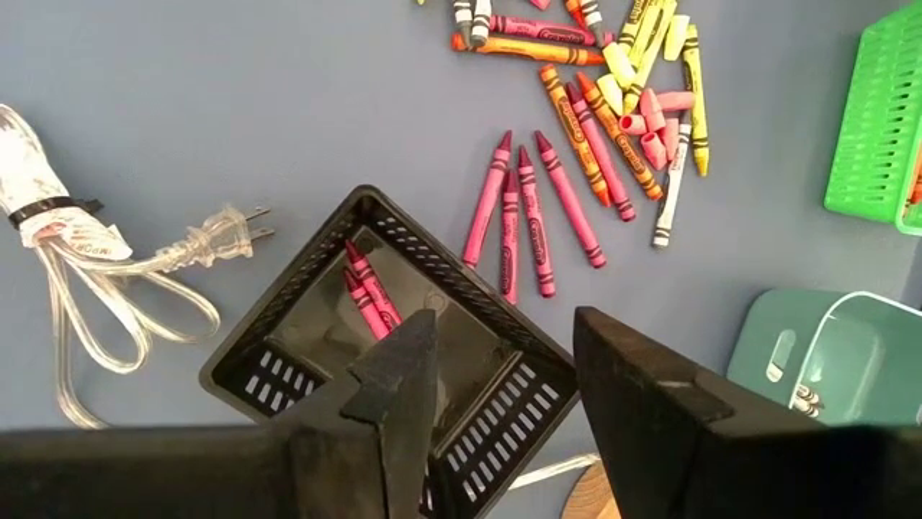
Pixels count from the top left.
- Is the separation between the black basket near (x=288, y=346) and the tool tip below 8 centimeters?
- no
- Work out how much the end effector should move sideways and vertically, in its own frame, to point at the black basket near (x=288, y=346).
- 10.3 centimeters left and 7.9 centimeters down
